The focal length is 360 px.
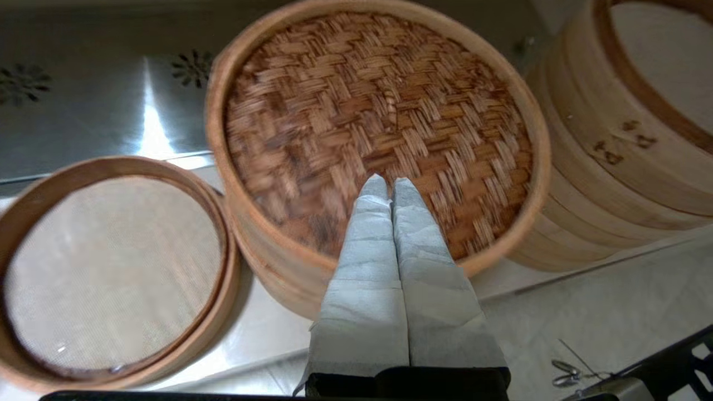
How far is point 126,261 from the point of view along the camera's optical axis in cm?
43.6

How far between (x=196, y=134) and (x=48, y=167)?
0.680ft

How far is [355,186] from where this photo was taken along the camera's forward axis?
0.262m

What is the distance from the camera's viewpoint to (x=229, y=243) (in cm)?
44.3

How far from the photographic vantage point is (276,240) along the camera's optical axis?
0.774 ft

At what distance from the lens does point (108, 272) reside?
42.9 cm

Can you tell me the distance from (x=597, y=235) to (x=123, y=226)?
0.565m

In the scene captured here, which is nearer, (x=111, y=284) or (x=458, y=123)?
(x=458, y=123)

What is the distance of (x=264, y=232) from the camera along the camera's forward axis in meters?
0.240

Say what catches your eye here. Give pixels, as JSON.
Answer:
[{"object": "lid", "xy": [388, 187]}, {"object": "shallow ring", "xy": [106, 267]}]

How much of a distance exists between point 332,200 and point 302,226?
2.8 cm

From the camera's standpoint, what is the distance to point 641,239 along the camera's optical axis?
394 millimetres

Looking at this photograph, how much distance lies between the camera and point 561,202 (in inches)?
15.41

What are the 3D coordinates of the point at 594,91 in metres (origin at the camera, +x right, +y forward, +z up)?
(0.206, 0.312, 0.099)

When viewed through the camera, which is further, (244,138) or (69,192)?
(69,192)

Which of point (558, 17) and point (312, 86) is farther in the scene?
point (558, 17)

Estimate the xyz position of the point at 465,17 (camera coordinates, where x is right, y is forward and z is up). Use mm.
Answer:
(223, 741, 387)

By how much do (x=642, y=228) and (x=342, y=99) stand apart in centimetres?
33.7
